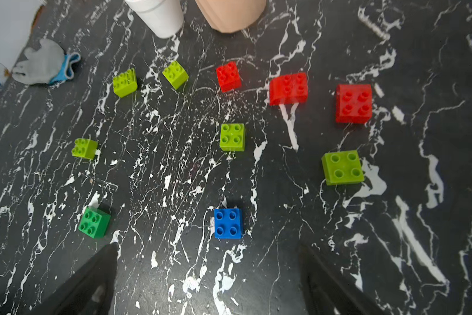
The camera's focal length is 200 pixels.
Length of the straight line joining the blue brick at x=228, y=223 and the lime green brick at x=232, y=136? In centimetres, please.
Somewhere around 10 centimetres.
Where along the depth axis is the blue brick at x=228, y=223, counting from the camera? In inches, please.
9 inches, roughly.
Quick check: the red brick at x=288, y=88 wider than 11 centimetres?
no
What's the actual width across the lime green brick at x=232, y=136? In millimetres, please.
My estimate is 34 millimetres.
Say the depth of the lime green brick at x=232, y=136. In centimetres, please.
It's roughly 27 centimetres from the lens.
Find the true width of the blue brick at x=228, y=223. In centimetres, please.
roughly 3 centimetres
